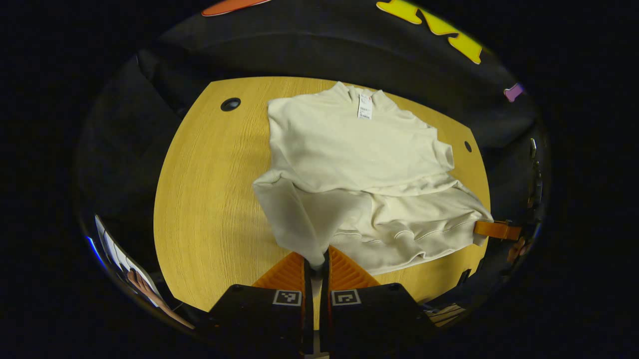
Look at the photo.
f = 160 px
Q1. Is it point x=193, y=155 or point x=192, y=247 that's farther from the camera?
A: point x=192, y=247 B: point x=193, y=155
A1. B

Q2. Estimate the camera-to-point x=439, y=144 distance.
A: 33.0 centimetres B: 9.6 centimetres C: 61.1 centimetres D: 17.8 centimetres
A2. A

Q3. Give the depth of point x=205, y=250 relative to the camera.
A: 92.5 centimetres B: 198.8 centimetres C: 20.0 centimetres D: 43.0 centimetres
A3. C

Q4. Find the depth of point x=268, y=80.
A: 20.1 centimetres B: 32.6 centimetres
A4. B

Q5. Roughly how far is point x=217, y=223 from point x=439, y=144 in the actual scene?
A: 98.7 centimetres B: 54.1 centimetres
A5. B

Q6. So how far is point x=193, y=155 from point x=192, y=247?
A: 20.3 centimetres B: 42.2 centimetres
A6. A

